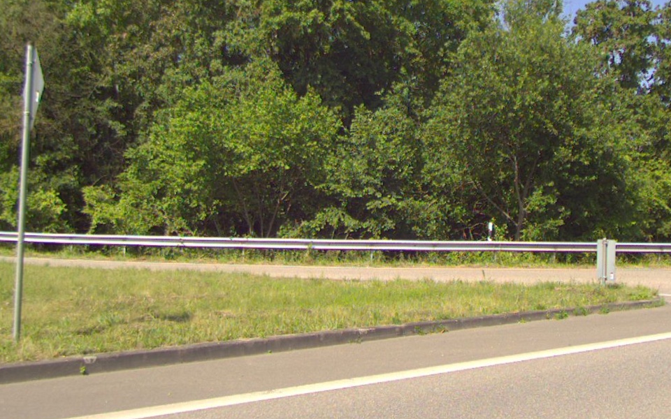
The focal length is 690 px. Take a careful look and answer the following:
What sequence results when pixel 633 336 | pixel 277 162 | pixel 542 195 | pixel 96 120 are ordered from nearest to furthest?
pixel 633 336
pixel 542 195
pixel 277 162
pixel 96 120

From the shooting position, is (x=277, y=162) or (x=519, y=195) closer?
(x=519, y=195)

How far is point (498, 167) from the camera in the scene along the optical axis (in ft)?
98.2

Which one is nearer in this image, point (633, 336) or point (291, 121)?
point (633, 336)

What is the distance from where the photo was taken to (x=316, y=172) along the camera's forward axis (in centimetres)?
2914

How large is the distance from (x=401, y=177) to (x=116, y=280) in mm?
17322

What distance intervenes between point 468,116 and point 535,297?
17568mm

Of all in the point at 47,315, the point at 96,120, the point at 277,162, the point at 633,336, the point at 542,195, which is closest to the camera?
the point at 47,315

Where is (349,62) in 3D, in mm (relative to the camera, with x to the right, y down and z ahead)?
(667, -6669, 32350)

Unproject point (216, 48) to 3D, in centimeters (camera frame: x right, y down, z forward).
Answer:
(-583, -756, 3357)

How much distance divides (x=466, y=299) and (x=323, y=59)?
75.8 ft

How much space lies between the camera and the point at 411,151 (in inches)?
1271

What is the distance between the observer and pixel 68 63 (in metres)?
35.0

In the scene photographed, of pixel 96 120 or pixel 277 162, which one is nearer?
pixel 277 162

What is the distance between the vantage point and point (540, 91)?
82.1 ft

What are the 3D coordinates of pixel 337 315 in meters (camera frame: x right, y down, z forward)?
(0.03, 1.26, 8.54)

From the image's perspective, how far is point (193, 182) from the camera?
26.6 metres

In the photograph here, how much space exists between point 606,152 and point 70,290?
73.1 ft

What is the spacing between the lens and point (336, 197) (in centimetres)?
3123

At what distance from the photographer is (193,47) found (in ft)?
110

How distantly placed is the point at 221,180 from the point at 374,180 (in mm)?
8639

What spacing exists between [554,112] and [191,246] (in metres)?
13.5

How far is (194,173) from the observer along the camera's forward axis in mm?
27310
